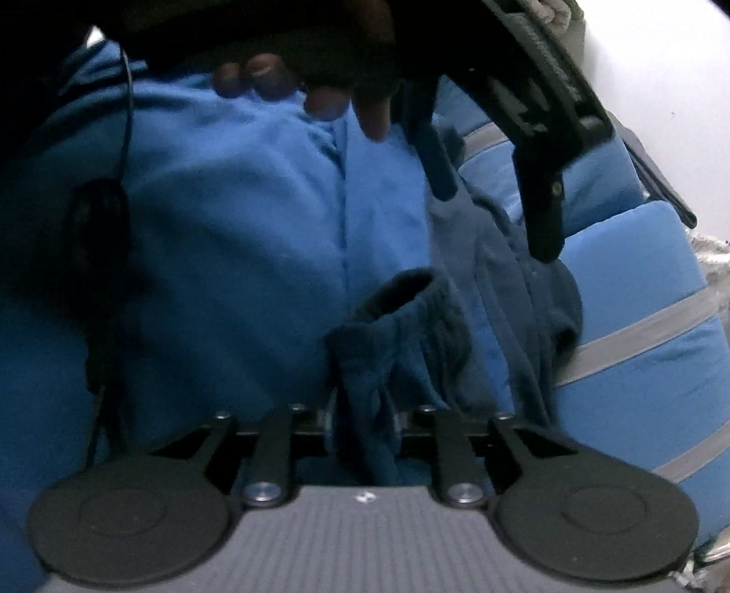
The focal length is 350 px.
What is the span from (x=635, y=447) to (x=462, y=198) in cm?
41.5

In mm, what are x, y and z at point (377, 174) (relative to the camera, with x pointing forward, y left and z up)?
(306, -12, 113)

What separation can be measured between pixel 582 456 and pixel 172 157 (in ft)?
0.726

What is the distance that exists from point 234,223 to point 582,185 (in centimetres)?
49.4

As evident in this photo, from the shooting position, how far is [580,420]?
0.386 meters

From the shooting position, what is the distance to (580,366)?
1.310 feet

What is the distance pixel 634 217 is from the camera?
398mm

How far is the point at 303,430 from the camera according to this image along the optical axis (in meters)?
0.085

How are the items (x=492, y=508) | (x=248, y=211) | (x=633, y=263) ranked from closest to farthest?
(x=492, y=508) → (x=248, y=211) → (x=633, y=263)

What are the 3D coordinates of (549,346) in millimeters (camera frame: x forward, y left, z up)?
(384, -231, -60)

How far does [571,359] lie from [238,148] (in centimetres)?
45.7

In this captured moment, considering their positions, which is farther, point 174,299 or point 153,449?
point 174,299

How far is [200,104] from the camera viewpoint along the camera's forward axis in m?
0.190

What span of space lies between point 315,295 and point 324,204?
0.277 feet

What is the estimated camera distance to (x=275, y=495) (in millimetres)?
53

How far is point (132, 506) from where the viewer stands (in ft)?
0.138

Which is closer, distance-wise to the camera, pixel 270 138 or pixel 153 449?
pixel 153 449

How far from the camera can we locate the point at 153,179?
0.492 ft

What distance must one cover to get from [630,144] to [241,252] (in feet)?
2.306

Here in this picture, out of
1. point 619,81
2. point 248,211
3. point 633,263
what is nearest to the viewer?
point 248,211

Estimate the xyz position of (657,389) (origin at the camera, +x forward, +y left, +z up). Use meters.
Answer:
(0.330, -0.400, -0.121)

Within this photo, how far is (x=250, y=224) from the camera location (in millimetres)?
187
